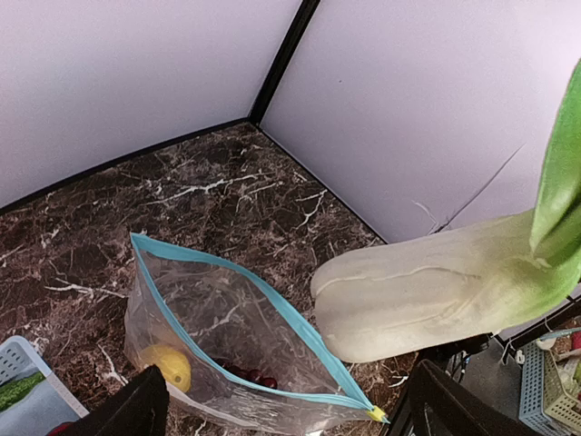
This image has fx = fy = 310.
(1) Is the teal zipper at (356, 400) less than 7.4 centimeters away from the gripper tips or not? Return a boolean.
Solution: false
